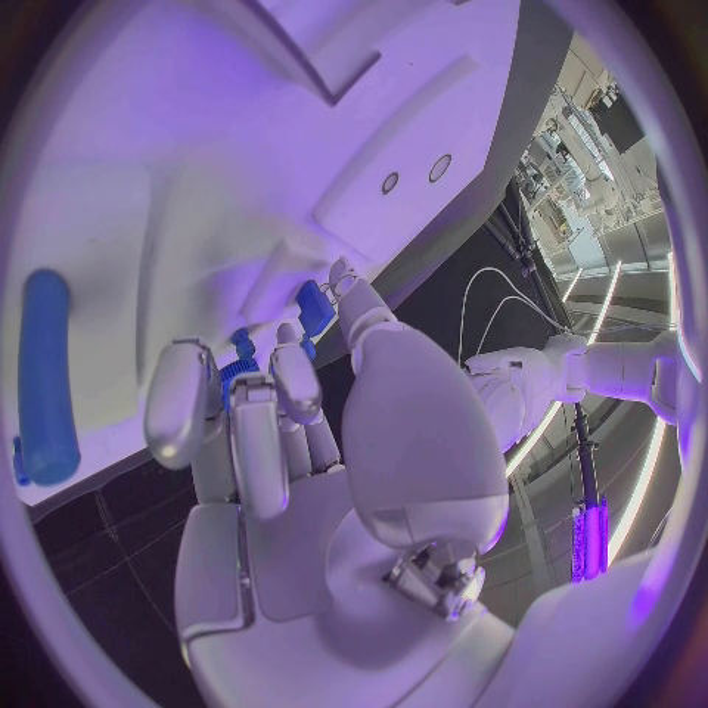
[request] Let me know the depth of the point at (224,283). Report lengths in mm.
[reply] 87mm.
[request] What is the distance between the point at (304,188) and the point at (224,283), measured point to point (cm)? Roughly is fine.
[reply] 5cm.
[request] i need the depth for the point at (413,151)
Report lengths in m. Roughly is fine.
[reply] 0.08m.
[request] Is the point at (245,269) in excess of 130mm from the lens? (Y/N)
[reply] N.
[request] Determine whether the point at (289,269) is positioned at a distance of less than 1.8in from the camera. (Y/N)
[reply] N.
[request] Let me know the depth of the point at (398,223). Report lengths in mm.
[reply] 148mm.
